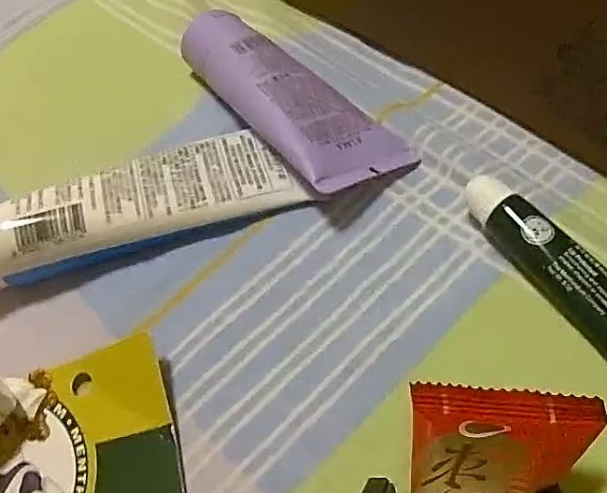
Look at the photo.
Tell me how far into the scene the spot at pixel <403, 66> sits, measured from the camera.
279 mm.

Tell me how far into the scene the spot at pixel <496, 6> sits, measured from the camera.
217 mm.

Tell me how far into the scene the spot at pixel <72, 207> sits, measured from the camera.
230 mm.

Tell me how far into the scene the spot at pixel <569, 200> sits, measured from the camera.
223 mm.

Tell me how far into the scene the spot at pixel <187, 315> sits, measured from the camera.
222 mm.

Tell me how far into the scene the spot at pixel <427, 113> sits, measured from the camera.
259 mm.

